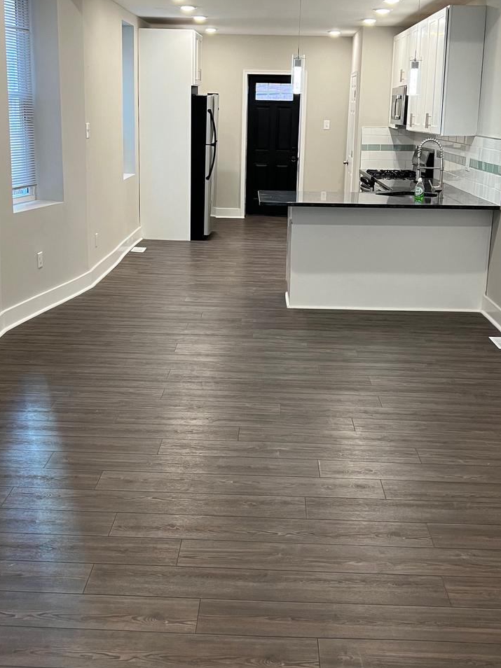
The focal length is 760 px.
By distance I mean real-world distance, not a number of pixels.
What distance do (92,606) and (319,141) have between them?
8762mm

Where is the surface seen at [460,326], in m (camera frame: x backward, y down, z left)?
(-5.53, -0.06, -1.52)

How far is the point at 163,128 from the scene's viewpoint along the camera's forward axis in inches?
338

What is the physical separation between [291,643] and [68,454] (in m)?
1.51

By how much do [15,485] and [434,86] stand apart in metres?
4.65

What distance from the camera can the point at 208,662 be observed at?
7.14ft

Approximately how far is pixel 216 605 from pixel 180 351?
2.59 m

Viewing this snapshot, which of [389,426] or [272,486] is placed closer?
[272,486]

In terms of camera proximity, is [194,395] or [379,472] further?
[194,395]

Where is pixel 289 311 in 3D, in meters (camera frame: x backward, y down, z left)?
(-5.82, -0.17, -0.29)

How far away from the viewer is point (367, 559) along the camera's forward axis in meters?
2.68

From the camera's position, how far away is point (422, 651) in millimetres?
2245

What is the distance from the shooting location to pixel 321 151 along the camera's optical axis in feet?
33.9

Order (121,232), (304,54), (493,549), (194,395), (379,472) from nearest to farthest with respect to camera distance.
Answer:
(493,549)
(379,472)
(194,395)
(121,232)
(304,54)

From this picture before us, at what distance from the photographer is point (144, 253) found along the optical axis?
26.4 ft

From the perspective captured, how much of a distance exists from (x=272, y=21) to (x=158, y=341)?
16.6ft

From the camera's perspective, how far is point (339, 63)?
10.0 meters

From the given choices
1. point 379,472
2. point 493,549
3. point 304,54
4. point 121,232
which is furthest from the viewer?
point 304,54

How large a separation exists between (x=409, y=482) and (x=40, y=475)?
5.03 feet

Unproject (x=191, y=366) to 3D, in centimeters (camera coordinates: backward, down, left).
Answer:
(-460, 19, 35)

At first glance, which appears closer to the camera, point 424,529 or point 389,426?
point 424,529

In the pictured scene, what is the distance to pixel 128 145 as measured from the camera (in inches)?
326

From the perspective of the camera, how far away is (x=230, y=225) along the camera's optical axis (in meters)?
10.1
